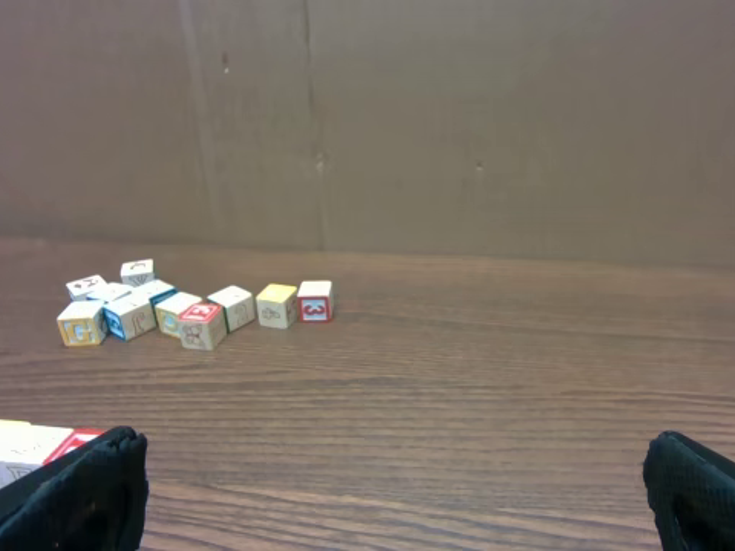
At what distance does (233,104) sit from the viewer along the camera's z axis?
595 millimetres

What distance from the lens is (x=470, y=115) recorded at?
1.788 feet

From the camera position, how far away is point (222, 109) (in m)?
0.600

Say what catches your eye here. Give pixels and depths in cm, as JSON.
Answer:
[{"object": "brown cardboard wall", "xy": [536, 123], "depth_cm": 53.4}]

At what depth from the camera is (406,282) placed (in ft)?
1.837

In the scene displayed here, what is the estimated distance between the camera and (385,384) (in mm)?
399

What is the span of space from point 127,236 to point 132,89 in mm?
201

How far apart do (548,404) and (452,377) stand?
0.078 metres

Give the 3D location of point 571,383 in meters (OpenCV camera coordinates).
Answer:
(0.165, 0.087, 0.386)

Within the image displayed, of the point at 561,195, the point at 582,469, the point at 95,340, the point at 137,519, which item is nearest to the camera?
the point at 137,519

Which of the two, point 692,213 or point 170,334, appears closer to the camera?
point 170,334

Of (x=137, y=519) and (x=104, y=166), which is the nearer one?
(x=137, y=519)

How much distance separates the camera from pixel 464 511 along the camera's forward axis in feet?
0.945

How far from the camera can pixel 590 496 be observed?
29.0 cm

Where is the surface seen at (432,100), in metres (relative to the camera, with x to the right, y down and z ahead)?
(0.073, -0.195, 0.546)

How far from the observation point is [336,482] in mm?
313

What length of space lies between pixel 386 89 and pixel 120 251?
40.6 cm

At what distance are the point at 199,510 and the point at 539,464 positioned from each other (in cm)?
21.2
